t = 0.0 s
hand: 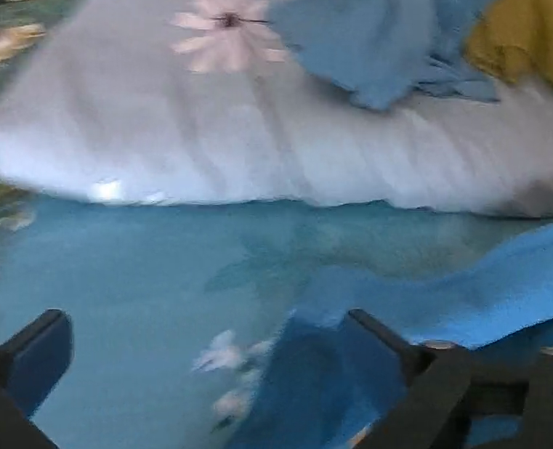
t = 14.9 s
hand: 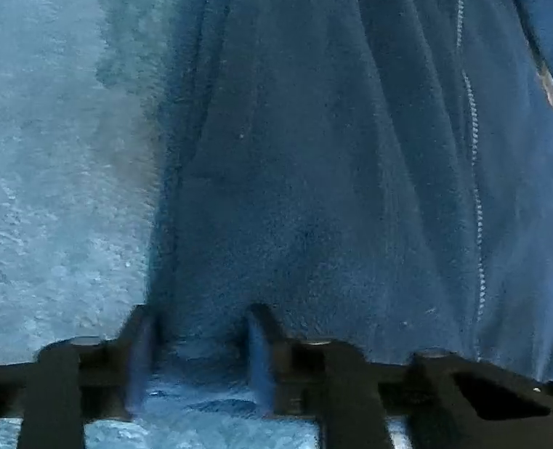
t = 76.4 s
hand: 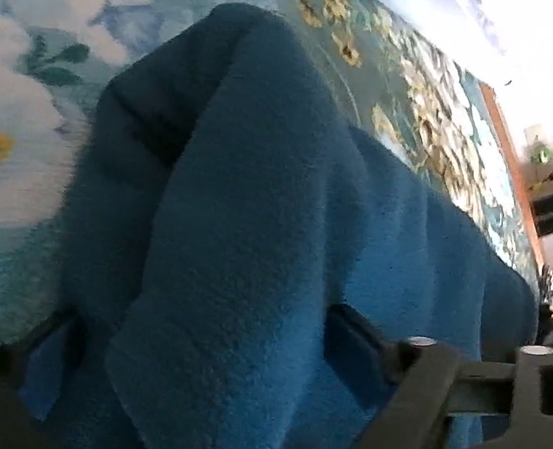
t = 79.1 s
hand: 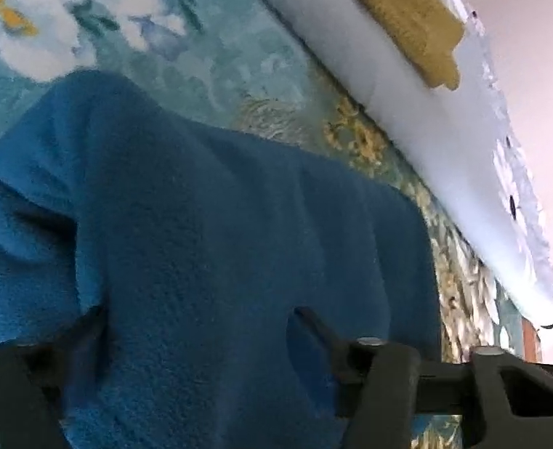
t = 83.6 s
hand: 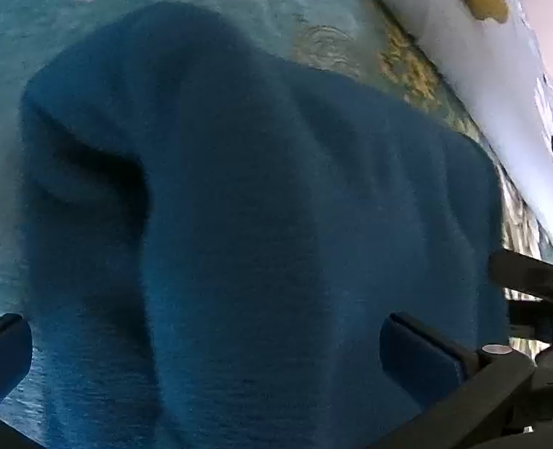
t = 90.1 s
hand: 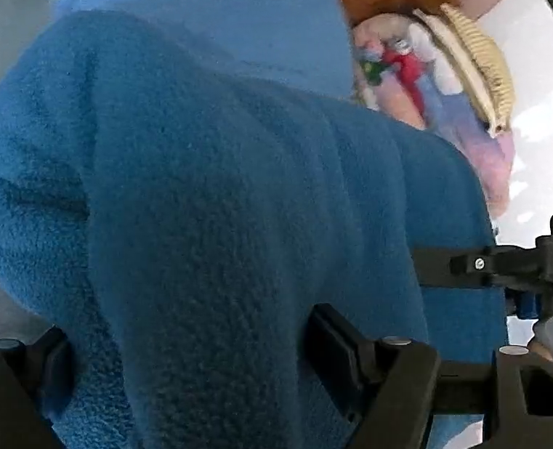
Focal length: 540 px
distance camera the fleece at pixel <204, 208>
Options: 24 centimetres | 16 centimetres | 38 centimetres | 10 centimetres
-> 10 centimetres
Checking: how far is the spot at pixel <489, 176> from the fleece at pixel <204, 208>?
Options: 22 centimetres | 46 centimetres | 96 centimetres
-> 96 centimetres
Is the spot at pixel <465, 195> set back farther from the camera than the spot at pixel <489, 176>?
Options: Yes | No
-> No
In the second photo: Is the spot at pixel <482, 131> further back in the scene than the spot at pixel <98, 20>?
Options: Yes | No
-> Yes
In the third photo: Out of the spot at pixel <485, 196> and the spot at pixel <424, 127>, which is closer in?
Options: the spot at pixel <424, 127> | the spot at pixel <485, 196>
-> the spot at pixel <424, 127>
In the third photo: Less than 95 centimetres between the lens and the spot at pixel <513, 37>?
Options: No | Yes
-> No
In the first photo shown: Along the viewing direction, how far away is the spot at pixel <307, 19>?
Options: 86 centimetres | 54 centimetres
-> 54 centimetres
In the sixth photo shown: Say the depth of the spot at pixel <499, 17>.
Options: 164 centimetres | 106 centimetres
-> 164 centimetres
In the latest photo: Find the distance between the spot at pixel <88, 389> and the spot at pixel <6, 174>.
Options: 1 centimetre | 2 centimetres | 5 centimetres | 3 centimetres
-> 5 centimetres
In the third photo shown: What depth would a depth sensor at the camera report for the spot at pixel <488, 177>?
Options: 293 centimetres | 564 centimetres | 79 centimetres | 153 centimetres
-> 79 centimetres
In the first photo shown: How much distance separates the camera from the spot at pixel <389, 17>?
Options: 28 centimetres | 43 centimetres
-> 43 centimetres
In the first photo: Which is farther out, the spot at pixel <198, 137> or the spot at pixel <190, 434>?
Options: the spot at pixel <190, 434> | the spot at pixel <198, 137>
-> the spot at pixel <198, 137>
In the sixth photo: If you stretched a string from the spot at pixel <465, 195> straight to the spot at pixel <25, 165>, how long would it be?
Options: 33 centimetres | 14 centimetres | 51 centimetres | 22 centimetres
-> 22 centimetres
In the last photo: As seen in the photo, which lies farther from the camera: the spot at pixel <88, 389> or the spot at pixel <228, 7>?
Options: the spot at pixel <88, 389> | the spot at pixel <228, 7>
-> the spot at pixel <228, 7>
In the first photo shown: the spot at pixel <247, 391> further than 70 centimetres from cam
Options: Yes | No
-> No
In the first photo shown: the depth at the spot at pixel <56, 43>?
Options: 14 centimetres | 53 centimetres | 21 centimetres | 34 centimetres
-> 53 centimetres
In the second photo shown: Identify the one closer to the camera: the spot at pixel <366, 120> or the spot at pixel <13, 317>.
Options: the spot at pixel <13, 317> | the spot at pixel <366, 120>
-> the spot at pixel <13, 317>
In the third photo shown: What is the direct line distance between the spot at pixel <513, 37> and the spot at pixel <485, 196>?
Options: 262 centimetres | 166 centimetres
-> 166 centimetres
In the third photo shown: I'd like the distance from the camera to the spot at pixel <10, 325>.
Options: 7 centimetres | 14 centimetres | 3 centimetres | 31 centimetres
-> 14 centimetres
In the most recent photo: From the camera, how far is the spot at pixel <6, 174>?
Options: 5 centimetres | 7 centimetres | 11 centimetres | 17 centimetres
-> 11 centimetres
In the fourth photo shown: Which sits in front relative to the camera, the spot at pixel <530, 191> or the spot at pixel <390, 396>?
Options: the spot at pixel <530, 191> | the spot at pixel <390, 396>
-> the spot at pixel <390, 396>
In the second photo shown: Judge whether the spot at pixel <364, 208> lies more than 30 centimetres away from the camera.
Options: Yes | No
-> No
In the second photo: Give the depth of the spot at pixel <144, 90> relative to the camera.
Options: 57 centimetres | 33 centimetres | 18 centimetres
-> 18 centimetres
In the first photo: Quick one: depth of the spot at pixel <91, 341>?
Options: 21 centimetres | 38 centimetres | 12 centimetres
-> 38 centimetres
